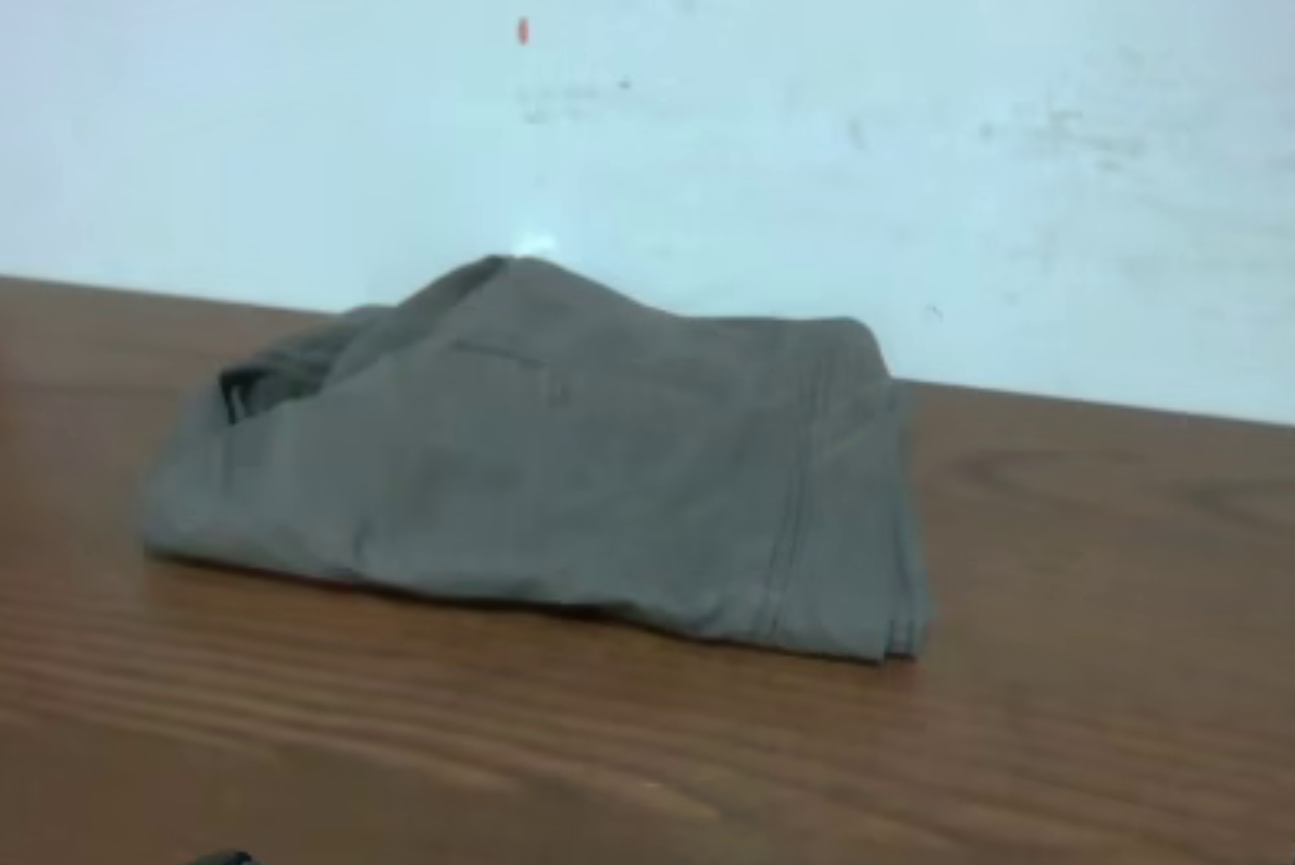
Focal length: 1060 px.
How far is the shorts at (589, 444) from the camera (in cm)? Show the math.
Physical size ~ 29.6 cm
Opposite edges: (208, 386), (911, 494)
Size in pixels = sqrt((911 - 208)**2 + (494 - 386)**2) = 711 px
Distance = focal length * physical size / size in pixels = 1060 * 29.6 / 711 = 44.1 cm
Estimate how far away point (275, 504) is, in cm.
38.9
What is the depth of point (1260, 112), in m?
0.513
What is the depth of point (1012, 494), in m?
0.504
